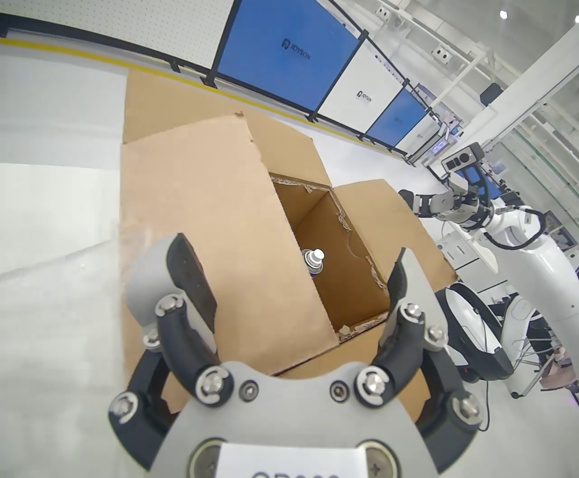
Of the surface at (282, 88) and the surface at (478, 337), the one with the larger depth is the surface at (282, 88).
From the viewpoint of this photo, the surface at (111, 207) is 0.31m away.
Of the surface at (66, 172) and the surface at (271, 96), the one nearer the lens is the surface at (66, 172).
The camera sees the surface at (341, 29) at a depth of 2.12m.
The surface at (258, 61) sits 2.04m from the camera.
